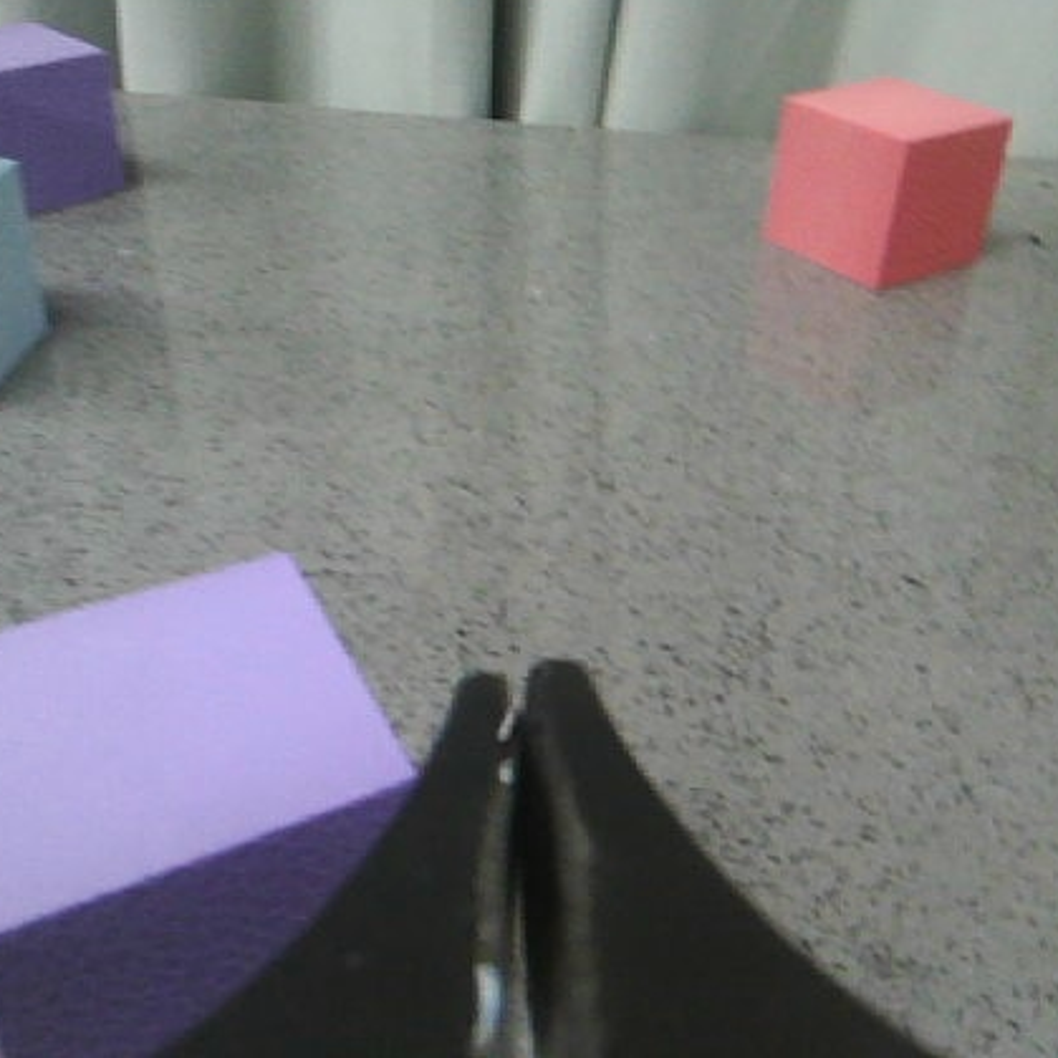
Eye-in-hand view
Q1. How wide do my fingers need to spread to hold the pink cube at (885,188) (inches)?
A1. roughly 3 inches

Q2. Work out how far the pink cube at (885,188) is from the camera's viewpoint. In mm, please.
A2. roughly 456 millimeters

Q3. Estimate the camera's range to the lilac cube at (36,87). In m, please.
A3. roughly 0.49 meters

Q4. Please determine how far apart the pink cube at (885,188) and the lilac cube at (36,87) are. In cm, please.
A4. roughly 33 centimeters

